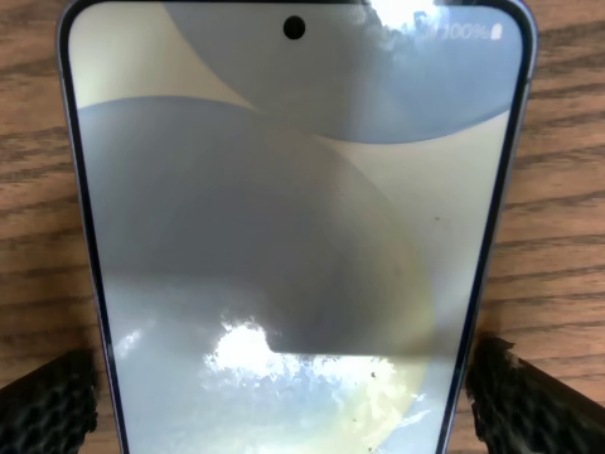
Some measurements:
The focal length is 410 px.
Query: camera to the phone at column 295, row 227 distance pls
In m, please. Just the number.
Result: 0.075
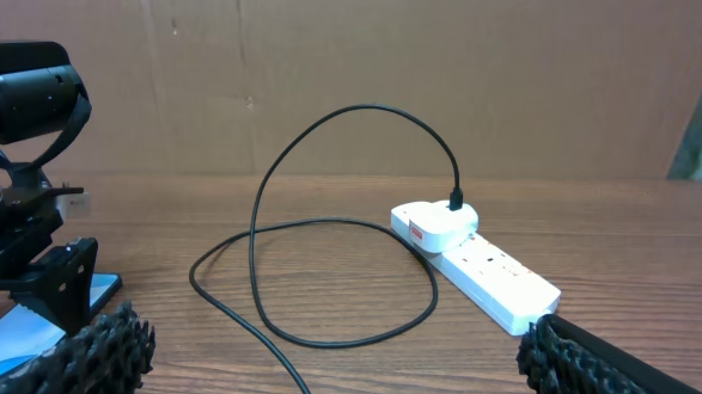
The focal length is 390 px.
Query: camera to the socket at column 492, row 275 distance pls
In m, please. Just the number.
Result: 0.363
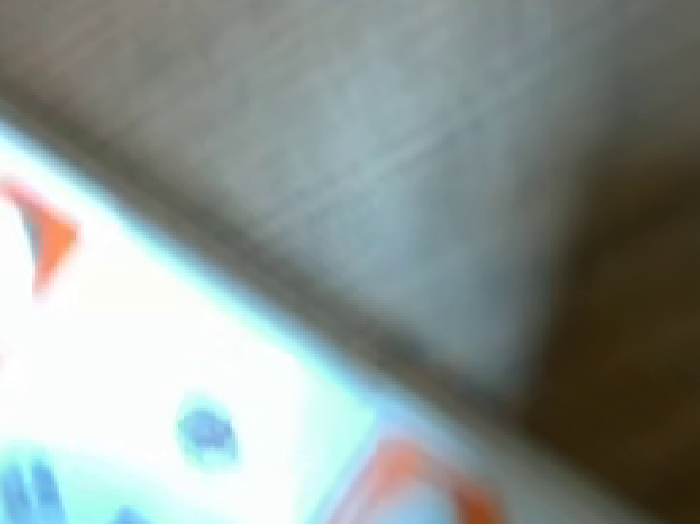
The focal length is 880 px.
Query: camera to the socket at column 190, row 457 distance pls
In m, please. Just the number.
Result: 0.090
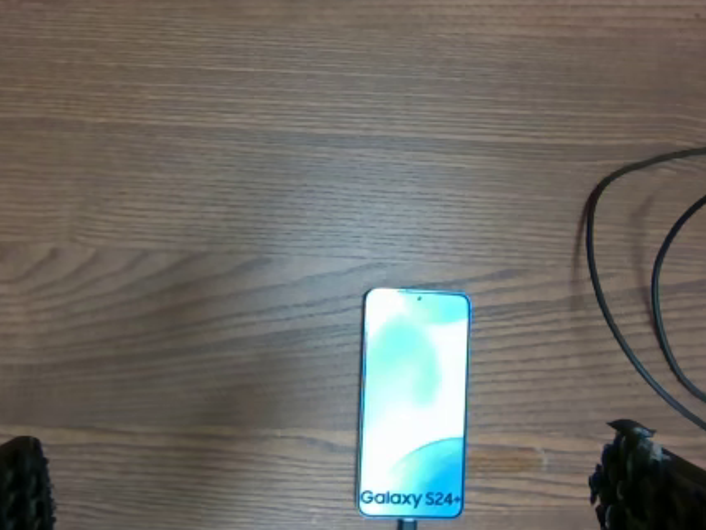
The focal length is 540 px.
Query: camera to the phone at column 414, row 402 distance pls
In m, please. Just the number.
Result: 0.375
